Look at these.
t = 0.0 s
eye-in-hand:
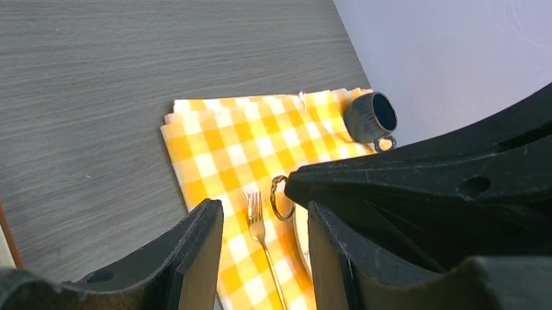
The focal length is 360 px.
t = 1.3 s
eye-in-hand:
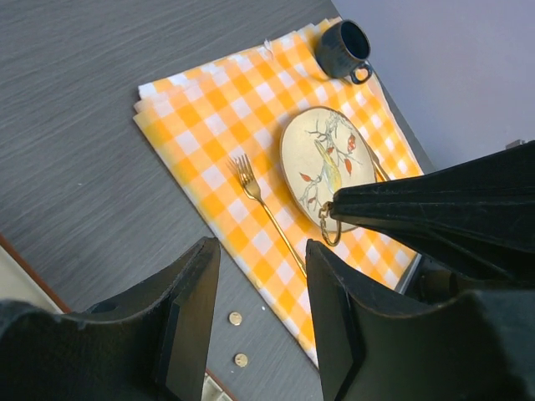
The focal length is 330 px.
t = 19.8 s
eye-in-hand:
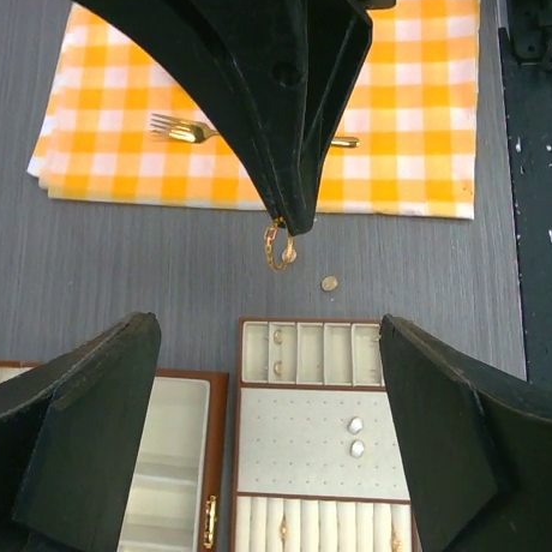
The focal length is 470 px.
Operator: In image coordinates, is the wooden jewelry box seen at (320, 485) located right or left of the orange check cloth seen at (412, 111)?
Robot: left
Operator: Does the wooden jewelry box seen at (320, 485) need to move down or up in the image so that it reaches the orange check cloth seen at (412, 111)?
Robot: up
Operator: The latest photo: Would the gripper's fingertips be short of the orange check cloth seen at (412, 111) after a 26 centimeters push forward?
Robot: yes
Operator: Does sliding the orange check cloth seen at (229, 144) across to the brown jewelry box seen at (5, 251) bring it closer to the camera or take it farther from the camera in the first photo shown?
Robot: closer
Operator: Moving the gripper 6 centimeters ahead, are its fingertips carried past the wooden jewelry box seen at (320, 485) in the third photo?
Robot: yes
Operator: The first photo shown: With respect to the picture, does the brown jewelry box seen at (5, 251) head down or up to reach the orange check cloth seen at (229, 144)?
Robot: up
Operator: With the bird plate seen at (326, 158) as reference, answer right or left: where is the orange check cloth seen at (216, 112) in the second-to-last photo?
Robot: left
